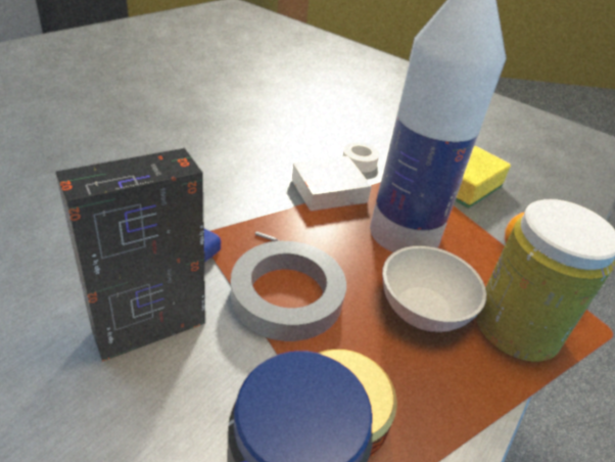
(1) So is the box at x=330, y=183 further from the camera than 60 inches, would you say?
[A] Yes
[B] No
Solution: [B] No
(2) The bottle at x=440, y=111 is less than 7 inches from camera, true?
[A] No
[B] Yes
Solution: [A] No
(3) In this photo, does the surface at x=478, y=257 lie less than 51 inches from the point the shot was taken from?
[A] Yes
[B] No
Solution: [A] Yes
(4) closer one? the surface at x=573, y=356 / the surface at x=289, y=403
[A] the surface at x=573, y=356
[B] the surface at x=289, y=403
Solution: [B] the surface at x=289, y=403
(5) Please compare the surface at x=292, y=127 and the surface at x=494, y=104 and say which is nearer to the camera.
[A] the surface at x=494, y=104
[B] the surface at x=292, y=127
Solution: [B] the surface at x=292, y=127
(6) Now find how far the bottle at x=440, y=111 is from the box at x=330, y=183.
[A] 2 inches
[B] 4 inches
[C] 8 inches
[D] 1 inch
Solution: [C] 8 inches
